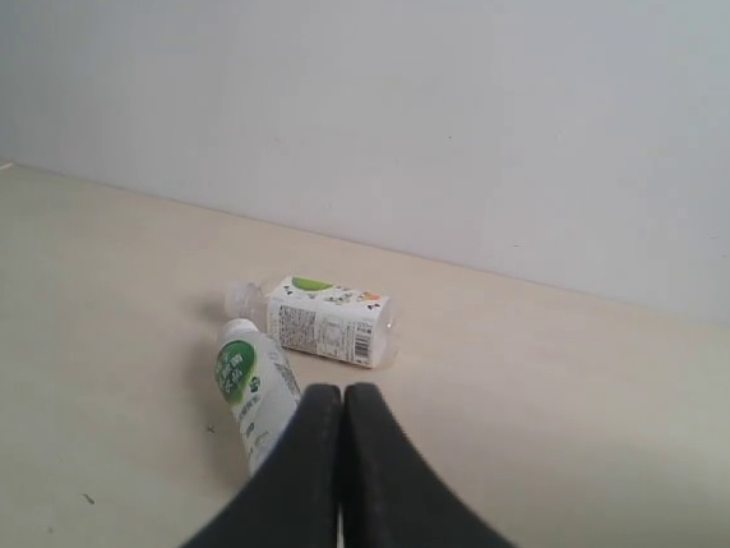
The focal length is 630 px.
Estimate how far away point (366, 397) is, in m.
0.11
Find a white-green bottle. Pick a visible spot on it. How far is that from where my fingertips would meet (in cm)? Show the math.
Where the fingertips would meet: pixel (335, 422), depth ≈ 12.0 cm
White-green bottle: pixel (254, 374), depth ≈ 51.9 cm
Forward = object depth − fingertip depth = 51.9 − 12.0 = 39.9 cm
Right of the fingertips ≈ -6.9 cm
Down from the fingertips ≈ 6.7 cm
Distance = √(forward² + right² + down²) = √(39.9² + (-6.9)² + 6.7²) = 41.0 cm
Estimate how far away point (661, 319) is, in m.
0.72
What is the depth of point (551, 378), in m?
0.62
